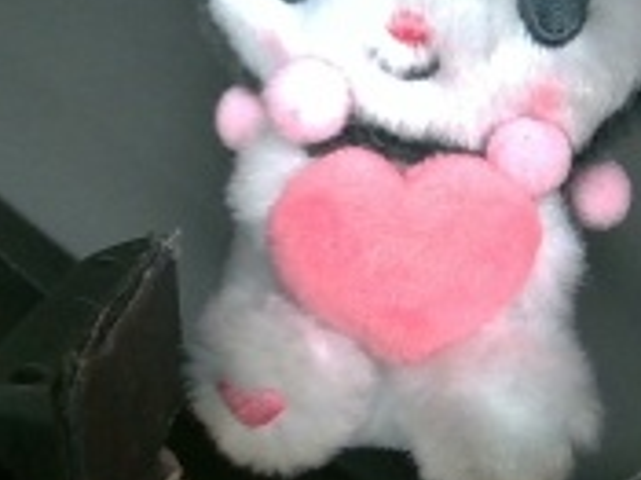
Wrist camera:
**Question:** For this image, determine the depth of the small plush toy at column 412, row 192.
**Answer:** Approx. 3.8 inches

**Question:** Between pixel column 232, row 104 and pixel column 27, row 232, which is at greater depth?
**Answer:** Pixel column 27, row 232

**Question:** Order pixel column 639, row 272 and pixel column 521, row 272 by distance to the camera: which is closest?
**Answer:** Pixel column 521, row 272

**Question:** For this image, determine the depth of pixel column 368, row 78.
**Answer:** Approx. 4.0 inches

**Question:** If you stretched a string from pixel column 426, row 342 straight to pixel column 521, row 272, how long would it be?
**Answer:** Approx. 0.6 inches

